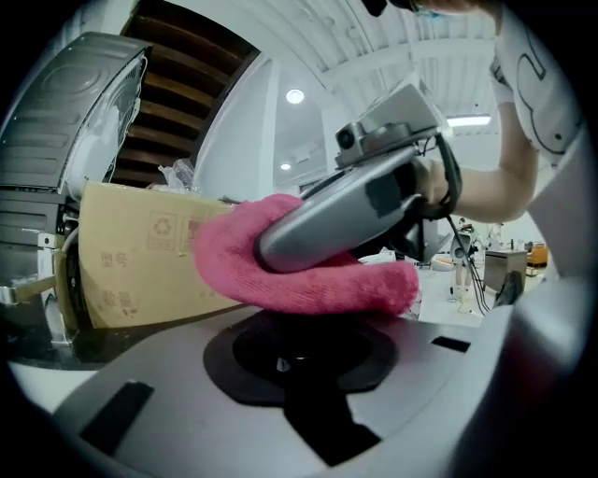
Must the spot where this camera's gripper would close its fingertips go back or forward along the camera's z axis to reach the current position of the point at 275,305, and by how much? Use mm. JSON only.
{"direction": "back", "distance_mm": 32}

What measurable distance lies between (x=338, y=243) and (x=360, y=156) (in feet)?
0.307

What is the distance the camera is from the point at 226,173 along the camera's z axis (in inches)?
37.42

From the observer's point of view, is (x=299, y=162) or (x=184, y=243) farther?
(x=299, y=162)

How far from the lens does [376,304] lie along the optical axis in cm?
6.4

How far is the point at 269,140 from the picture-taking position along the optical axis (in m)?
0.738

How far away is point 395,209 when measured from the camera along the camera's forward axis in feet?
0.249

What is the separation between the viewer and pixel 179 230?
0.228 metres

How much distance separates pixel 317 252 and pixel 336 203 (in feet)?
0.094

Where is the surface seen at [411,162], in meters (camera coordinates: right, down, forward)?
(0.086, -0.053, 0.082)

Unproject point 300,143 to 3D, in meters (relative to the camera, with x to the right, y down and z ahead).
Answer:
(0.082, -1.896, 2.651)

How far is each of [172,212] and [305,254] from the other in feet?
0.920

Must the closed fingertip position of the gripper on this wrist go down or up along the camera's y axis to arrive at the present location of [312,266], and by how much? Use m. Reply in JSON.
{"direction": "up", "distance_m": 0.033}

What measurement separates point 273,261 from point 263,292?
0.78 inches

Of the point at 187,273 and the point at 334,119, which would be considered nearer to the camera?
the point at 187,273

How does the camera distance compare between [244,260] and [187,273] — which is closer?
[244,260]

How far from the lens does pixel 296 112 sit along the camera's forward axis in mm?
1831

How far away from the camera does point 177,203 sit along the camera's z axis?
0.220 meters

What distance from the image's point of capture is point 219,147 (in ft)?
3.830

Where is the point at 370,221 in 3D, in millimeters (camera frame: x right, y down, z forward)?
(43, -7, 76)

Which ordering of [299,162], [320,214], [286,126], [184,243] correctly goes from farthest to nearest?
[299,162]
[286,126]
[184,243]
[320,214]

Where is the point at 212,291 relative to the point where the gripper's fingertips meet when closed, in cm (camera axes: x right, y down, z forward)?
(-20.3, 8.2, 17.5)

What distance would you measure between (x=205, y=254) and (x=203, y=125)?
189.9 centimetres

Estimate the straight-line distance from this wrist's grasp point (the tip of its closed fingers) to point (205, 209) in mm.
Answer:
270

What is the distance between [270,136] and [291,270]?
2.989 ft

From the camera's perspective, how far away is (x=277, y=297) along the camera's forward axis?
0.256ft

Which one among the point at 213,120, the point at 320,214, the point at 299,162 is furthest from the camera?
the point at 299,162
